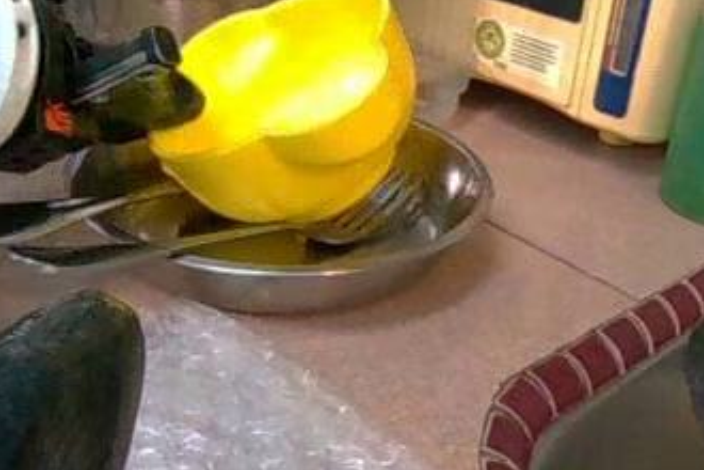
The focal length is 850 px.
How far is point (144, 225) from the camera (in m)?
0.310
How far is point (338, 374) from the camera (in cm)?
26.7
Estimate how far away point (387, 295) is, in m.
0.304
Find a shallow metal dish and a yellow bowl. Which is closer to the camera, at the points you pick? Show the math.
Shallow metal dish: at (276, 274), depth ≈ 27.1 cm
Yellow bowl: at (304, 77), depth ≈ 31.9 cm
Compare the depths: 27.1 < 31.9
Answer: shallow metal dish
